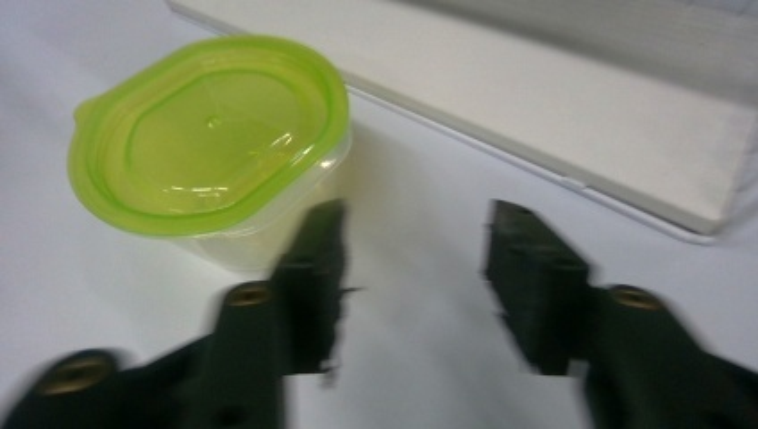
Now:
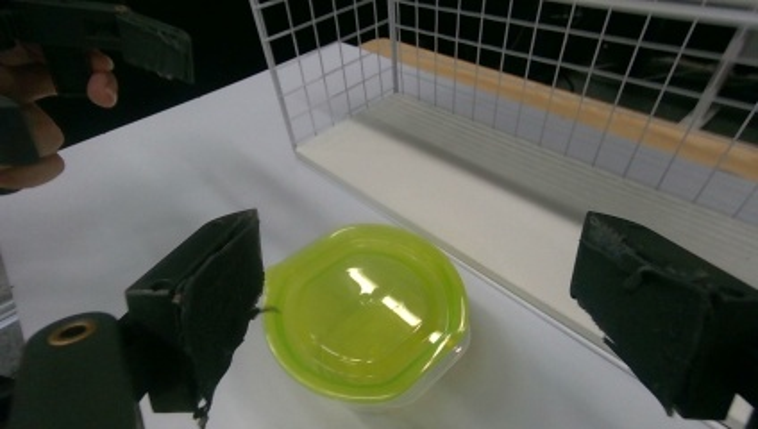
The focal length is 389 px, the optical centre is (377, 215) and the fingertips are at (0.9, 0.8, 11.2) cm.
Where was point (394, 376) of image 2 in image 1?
[239, 199]
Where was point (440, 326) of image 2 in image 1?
[312, 140]
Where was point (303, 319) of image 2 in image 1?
[132, 156]
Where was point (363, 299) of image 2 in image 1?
[213, 121]
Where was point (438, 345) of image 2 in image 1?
[301, 156]
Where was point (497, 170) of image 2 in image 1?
out of view
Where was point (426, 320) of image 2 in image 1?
[293, 136]
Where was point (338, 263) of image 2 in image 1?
[184, 87]
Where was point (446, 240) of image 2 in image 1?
[346, 69]
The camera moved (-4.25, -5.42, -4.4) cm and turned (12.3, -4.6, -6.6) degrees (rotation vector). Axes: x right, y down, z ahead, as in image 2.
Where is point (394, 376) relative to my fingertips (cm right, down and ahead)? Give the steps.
In image 1: (239, 199)
Lens distortion: small
With the camera's turn undone = (239, 199) rotated by (-12.3, 4.6, 6.6) degrees = (270, 269)
Shift in x = 270 - 394 = -124 px
Pixels from centre = 270 - 377 = -107 px
Depth = (focal length * move right - pixels from centre * move ahead) / shift = (389 * (-4.25) - (-107) * (-4.4)) / (-124) = (-1653.25 - 470.8) / (-124) = -2124.05 / (-124) = 17.1 cm
Right of the camera = (x - centre x) * depth / focal length = (394 - 377) * 17.1 / 389 = 0.7 cm
Down from the camera = (y - centre y) * depth / focal length = (376 - 215) * 17.1 / 389 = 7.1 cm
Offset = (right, down, depth) - fingertips = (0.7, 7.1, 17.1) - (0.9, 0.8, 11.2) = (-0.2, 6.3, 5.9) cm
Is that point where the fingertips would close? no
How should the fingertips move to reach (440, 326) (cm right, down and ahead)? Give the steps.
In image 1: (312, 140)
Lens distortion: small
With the camera's turn undone = (312, 140) rotated by (-12.3, 4.6, 6.6) degrees = (349, 220)
Shift in y = 220 - 326 = -106 px
Pixels from centre = 220 - 215 = 5 px
Depth = (focal length * move down - pixels from centre * move ahead) / shift = (389 * (-5.42) - 5 * (-4.4)) / (-106) = (-2108.38 - (-22)) / (-106) = -2086.38 / (-106) = 19.7 cm
Right of the camera = (x - centre x) * depth / focal length = (440 - 377) * 19.7 / 389 = 3.2 cm
Down from the camera = (y - centre y) * depth / focal length = (326 - 215) * 19.7 / 389 = 5.6 cm
Offset = (right, down, depth) - fingertips = (3.2, 5.6, 19.7) - (0.9, 0.8, 11.2) = (2.3, 4.8, 8.5) cm
Is that point where the fingertips would close? no
